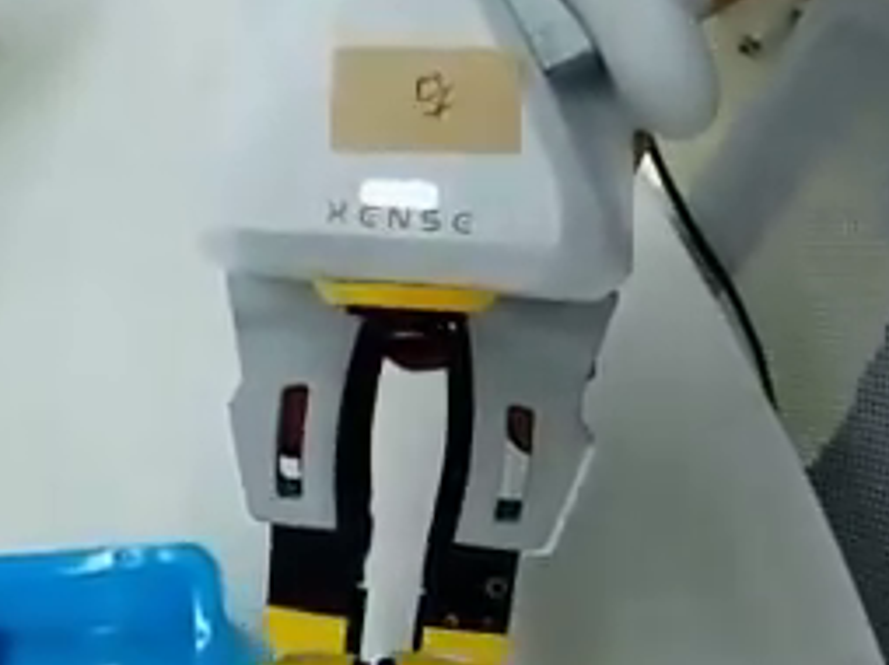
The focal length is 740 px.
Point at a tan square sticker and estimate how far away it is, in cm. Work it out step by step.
Pixel: (397, 99)
Edges: (334, 99), (519, 99)
Span in the image = 519 - 334 = 185 px
Real span ≈ 2.4 cm
Depth = focal length · real span / span in the image = 740 · 2.4 / 185 = 9.6 cm
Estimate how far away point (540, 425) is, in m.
0.16
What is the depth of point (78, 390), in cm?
31.8
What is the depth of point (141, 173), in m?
0.42
